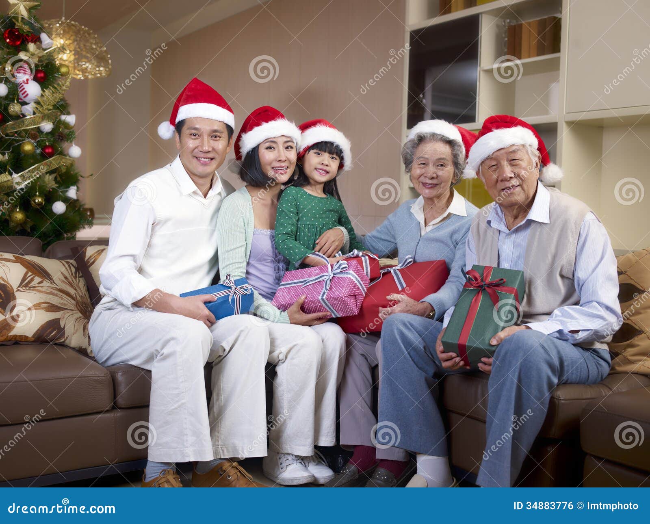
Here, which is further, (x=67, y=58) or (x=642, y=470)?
(x=67, y=58)

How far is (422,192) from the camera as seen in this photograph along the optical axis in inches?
89.6

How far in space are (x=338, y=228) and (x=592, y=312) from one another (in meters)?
0.99

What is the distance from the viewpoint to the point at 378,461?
2.05 meters

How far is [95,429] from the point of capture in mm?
1938

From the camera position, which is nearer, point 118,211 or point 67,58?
point 118,211

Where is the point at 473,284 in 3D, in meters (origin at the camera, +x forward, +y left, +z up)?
(1.86, -0.44, -0.07)

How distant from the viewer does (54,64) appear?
11.5 ft

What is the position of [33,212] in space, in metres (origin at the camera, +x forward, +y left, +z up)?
(3.48, 1.63, 0.28)

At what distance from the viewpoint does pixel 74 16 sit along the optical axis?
239 inches

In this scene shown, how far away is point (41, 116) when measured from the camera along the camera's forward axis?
339 centimetres

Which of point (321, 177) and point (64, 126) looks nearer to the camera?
point (321, 177)

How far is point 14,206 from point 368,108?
222 cm

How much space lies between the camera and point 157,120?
22.7ft

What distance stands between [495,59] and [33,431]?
267 centimetres

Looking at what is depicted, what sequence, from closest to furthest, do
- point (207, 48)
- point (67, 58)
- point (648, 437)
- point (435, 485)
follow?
1. point (648, 437)
2. point (435, 485)
3. point (67, 58)
4. point (207, 48)

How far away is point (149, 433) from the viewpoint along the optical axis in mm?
1838

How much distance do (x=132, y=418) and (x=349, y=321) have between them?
0.79 metres

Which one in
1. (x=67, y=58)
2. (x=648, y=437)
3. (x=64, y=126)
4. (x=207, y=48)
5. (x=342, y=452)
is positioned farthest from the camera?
(x=207, y=48)

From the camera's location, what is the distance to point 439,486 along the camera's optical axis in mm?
1879

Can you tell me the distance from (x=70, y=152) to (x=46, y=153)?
5.0 inches

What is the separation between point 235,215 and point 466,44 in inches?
68.7
